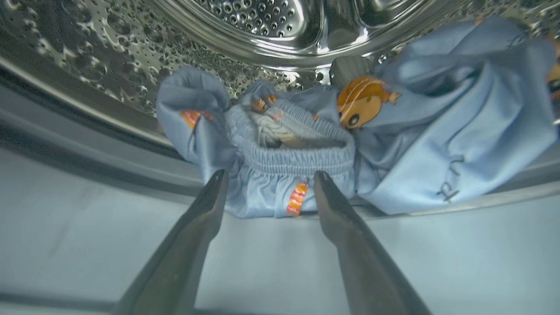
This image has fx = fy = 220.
Q: How much distance separates the camera from the spot at x=67, y=159? Tell me briefly.
A: It's about 10.6 cm away.
Q: How far off is the spot at x=86, y=152 from whoever took this picture? Tell me briefly.
A: Maybe 11.2 cm.
Q: Compute the depth of the spot at x=71, y=281 in camera coordinates. Tell me briefly.
A: Somewhere near 9.4 cm.
